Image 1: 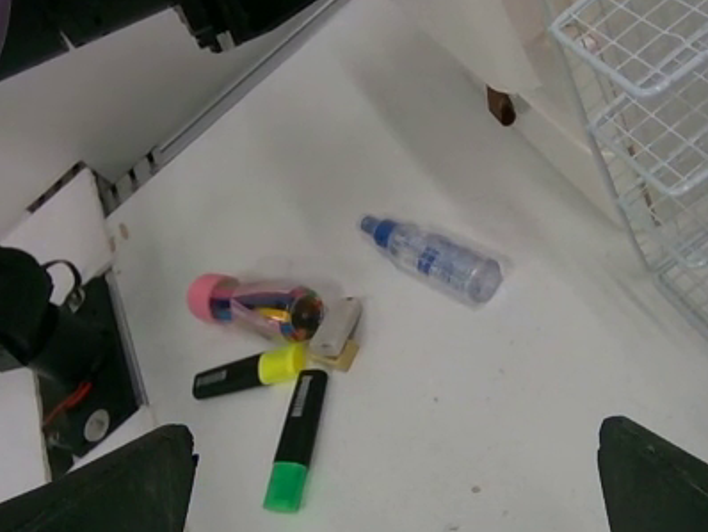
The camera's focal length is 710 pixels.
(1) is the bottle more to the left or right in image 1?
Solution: right
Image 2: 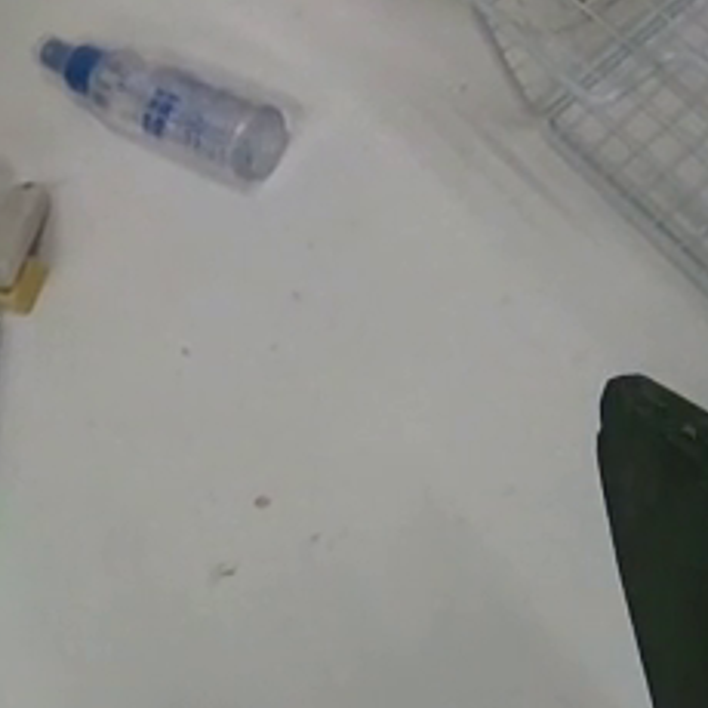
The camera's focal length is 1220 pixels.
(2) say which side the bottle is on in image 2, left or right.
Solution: left
